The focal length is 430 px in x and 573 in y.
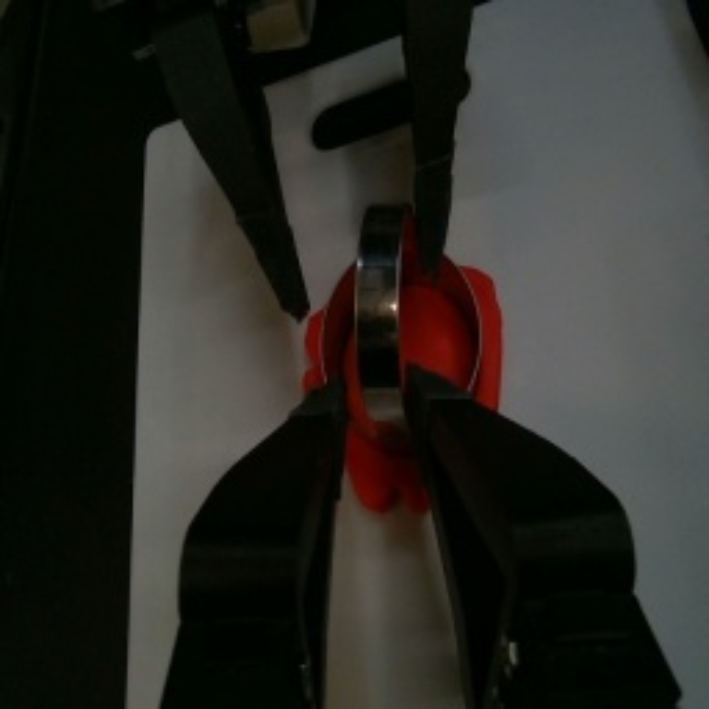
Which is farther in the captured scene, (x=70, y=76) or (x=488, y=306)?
(x=70, y=76)

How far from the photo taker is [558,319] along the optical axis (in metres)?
0.172

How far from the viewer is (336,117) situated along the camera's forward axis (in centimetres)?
22.7

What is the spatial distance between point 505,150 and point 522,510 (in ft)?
0.520

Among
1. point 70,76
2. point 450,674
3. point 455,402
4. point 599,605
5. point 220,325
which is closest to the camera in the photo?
point 599,605

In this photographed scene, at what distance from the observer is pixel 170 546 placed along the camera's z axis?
186 mm

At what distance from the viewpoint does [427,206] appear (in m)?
0.146

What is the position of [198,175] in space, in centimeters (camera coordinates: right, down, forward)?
(-8.5, -7.4, 23.7)

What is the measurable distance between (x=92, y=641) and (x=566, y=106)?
0.275 meters

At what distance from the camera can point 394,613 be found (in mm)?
158

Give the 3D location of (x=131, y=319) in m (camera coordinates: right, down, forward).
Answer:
(-0.114, -0.014, 0.223)

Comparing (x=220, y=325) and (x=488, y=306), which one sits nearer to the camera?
(x=488, y=306)

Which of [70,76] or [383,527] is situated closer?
[383,527]

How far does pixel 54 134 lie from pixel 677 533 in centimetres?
36.4

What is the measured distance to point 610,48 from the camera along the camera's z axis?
7.86 inches

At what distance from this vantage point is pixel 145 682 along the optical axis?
17.4 cm

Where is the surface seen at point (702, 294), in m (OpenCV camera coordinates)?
(0.132, -0.017, 0.162)

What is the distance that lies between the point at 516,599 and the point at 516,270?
0.131 metres

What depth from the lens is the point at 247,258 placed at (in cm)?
21.5

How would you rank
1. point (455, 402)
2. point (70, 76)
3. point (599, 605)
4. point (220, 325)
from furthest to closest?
point (70, 76)
point (220, 325)
point (455, 402)
point (599, 605)

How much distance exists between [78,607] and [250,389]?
0.341 feet

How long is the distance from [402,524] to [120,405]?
0.144 meters

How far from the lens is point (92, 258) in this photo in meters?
0.241
